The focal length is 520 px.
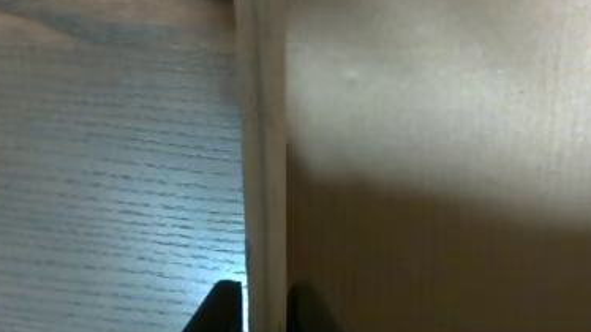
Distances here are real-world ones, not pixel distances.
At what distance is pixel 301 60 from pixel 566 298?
0.119 m

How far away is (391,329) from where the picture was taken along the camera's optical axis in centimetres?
18.1

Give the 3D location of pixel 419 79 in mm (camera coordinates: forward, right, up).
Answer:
(155, 37, 26)

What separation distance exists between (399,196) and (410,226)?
11mm

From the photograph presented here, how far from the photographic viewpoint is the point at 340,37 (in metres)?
0.151

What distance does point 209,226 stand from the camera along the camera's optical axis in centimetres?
17.1

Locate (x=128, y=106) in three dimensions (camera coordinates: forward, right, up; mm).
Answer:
(158, -53, 19)

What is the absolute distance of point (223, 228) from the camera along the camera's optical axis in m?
0.171

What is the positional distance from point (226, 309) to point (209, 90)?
9.0 cm

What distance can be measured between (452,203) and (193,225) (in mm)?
84

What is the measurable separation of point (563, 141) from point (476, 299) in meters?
0.059

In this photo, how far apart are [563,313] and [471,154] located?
6.6cm

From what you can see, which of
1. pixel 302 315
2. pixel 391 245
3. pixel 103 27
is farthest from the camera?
pixel 391 245

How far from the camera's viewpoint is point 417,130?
0.160 meters

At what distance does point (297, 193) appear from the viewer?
6.50 inches

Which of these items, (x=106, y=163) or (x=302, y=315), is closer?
(x=302, y=315)

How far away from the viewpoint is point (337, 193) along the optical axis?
16.6 centimetres

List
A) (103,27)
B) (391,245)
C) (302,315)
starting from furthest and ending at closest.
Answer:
(391,245) > (103,27) > (302,315)

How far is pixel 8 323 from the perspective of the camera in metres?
0.179

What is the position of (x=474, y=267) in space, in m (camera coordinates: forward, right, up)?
(0.175, 0.058, -0.033)

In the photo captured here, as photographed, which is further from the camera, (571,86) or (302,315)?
(571,86)

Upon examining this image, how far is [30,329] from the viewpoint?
18.0cm

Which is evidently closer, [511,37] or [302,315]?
[302,315]
